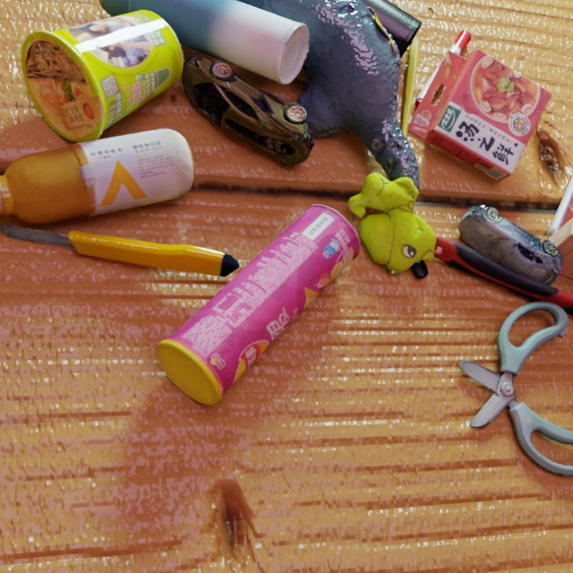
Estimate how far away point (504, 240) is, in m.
0.955
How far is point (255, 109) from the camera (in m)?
0.904
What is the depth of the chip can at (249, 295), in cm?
83.1
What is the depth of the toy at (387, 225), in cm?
93.0
